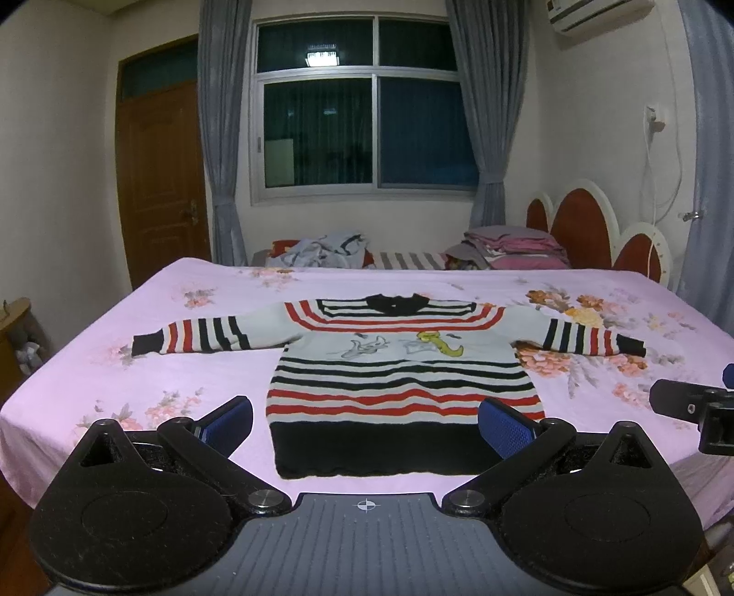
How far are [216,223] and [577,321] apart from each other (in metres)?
2.257

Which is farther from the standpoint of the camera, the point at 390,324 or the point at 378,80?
the point at 378,80

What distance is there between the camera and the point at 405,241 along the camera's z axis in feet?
7.992

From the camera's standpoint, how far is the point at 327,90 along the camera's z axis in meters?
2.049

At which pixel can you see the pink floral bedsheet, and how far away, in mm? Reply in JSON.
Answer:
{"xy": [160, 367], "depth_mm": 565}

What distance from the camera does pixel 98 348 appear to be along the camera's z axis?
586 millimetres

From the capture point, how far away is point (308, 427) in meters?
0.450

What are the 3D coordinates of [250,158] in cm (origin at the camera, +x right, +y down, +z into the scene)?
(-84.6, -114.5, 218.1)

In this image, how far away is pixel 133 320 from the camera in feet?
2.339

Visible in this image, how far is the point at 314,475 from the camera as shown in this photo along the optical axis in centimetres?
38.0

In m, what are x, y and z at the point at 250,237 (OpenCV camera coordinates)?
(-0.865, -0.589, 2.379)

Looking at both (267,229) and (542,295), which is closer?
(542,295)

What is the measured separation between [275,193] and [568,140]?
2.075 m

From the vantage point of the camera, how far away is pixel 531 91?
6.464 feet

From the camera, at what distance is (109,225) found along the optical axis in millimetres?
2189

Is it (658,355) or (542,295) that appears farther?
(542,295)

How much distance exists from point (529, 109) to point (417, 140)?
93.8 cm

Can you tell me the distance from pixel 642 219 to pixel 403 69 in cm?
186.1
